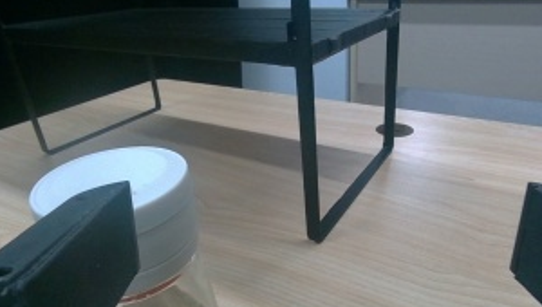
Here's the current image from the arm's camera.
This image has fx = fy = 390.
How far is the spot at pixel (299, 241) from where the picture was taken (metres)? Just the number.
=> 0.308
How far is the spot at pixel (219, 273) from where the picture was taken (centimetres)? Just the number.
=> 28.2
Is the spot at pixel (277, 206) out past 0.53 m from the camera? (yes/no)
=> no
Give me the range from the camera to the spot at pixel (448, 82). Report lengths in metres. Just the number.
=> 1.486
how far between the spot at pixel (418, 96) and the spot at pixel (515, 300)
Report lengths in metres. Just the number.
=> 1.475
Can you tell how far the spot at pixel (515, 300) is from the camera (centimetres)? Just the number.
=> 23.4
